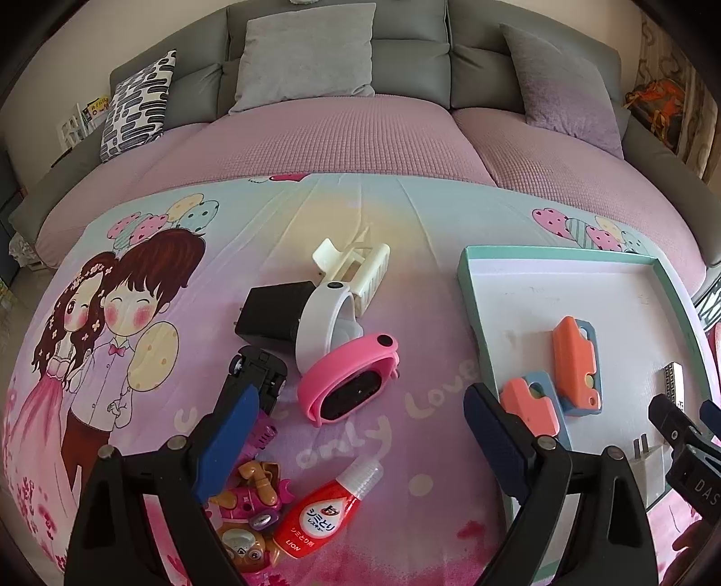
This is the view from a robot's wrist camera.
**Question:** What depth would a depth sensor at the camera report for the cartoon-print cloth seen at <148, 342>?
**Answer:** About 19.1 centimetres

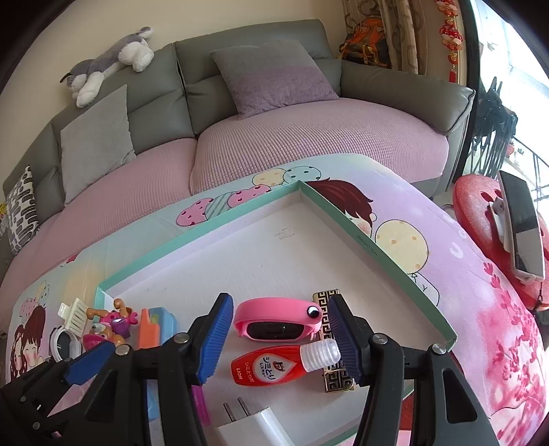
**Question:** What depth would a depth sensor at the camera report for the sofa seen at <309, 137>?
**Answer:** About 42.5 centimetres

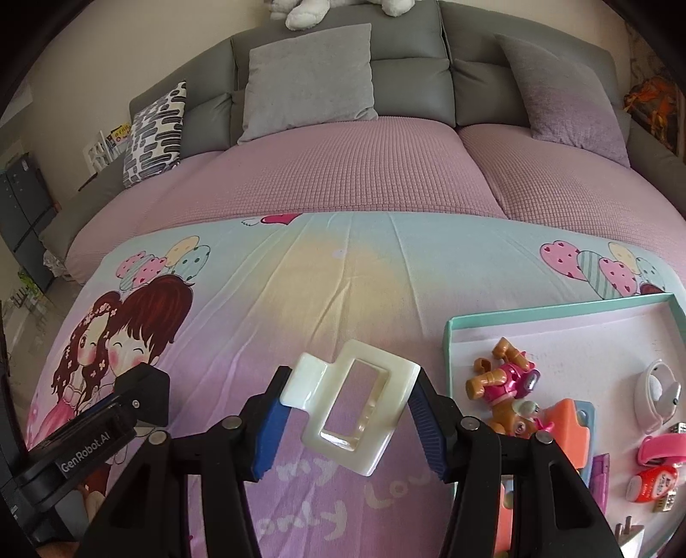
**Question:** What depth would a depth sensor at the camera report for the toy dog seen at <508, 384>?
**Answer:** About 12.3 centimetres

